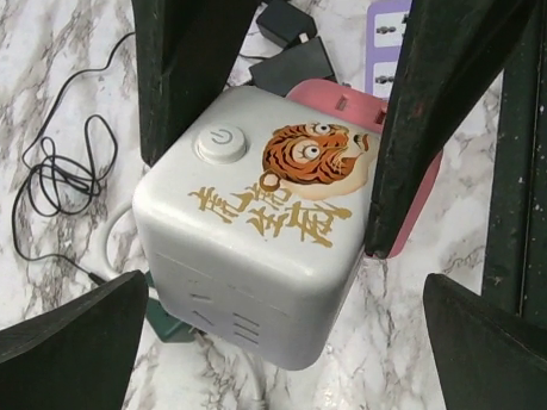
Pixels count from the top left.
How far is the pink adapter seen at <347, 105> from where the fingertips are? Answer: 5.9 centimeters
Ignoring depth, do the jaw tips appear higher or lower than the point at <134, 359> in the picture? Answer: higher
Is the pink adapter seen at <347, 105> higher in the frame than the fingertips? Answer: yes
